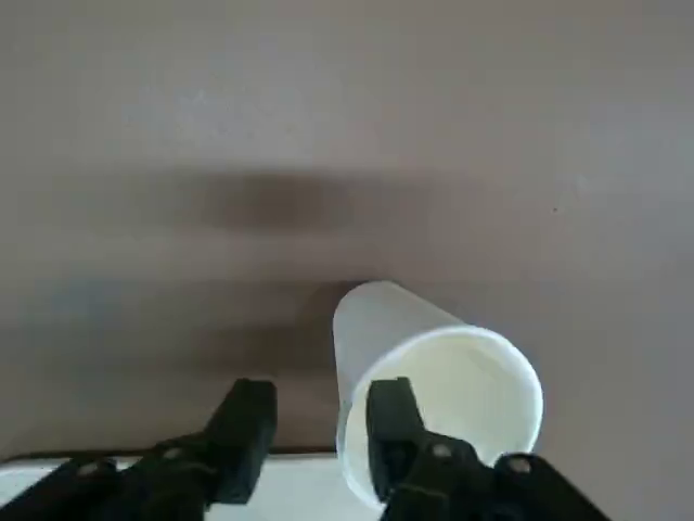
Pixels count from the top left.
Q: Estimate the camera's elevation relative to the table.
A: It's 23.2 centimeters up.
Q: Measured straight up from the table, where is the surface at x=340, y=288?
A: Its height is 0.0 centimeters.
